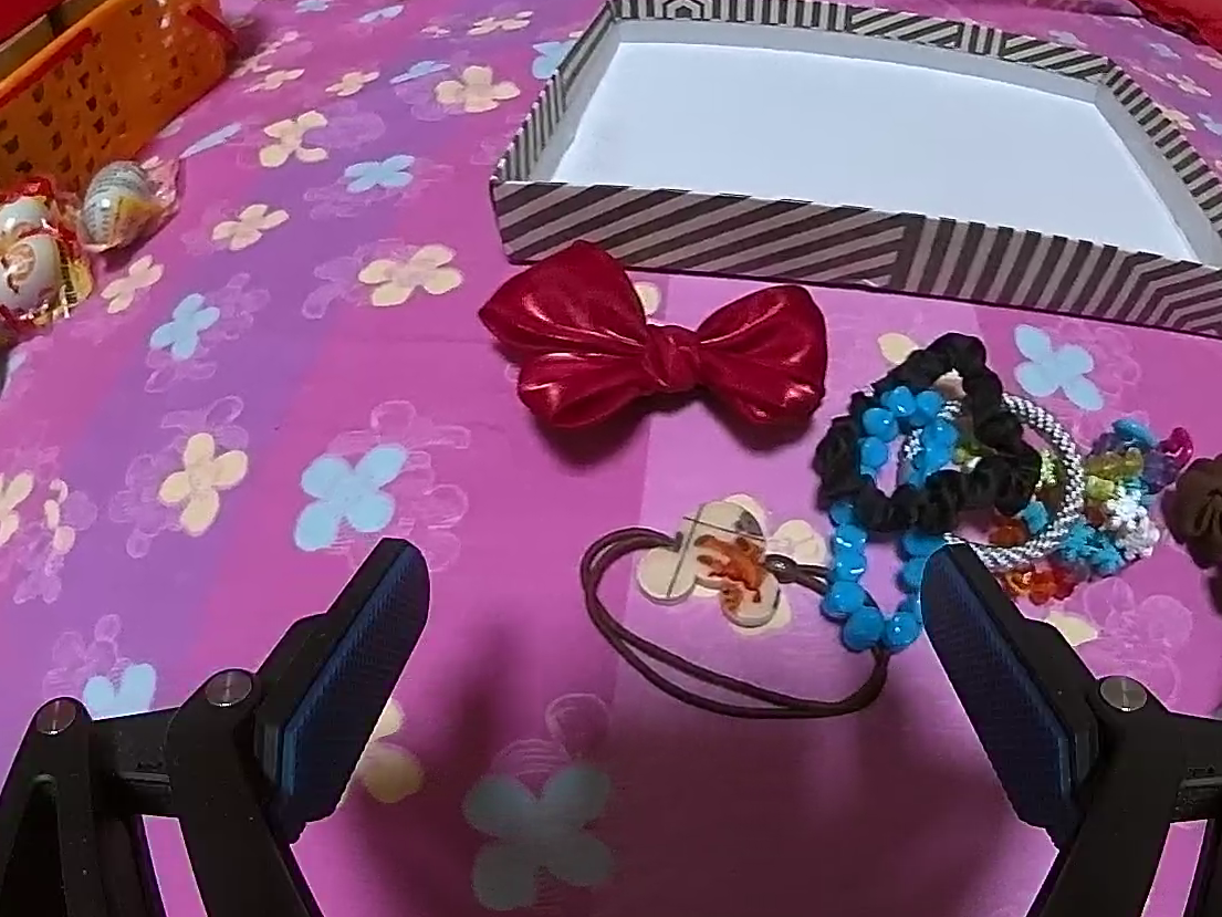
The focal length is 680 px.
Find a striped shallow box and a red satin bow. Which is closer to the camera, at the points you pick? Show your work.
Striped shallow box: pixel (772, 240), depth ≈ 23.0 cm
Red satin bow: pixel (582, 340), depth ≈ 20.2 cm
Depths: 20.2 < 23.0
Closer to the camera: red satin bow
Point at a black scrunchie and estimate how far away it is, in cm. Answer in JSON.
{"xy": [1005, 475], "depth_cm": 16.2}
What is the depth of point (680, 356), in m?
0.197
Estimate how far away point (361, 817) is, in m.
0.127
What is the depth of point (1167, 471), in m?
0.163
